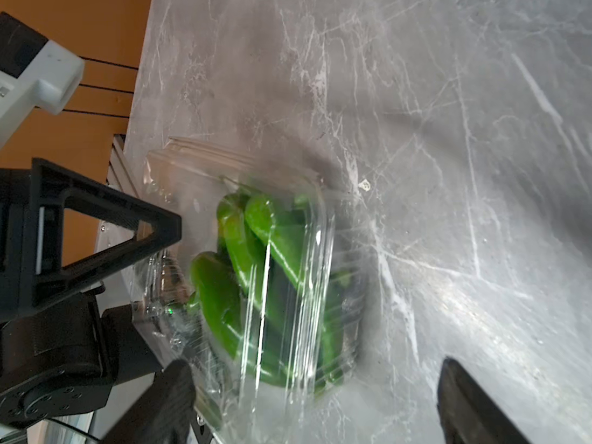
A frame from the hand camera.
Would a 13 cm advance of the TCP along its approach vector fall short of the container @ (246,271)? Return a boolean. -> false
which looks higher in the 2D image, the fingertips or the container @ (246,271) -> the container @ (246,271)
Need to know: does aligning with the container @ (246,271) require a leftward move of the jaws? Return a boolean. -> true
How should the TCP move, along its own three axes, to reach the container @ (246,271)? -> left by 3.9 cm; down by 4.8 cm; forward by 9.6 cm
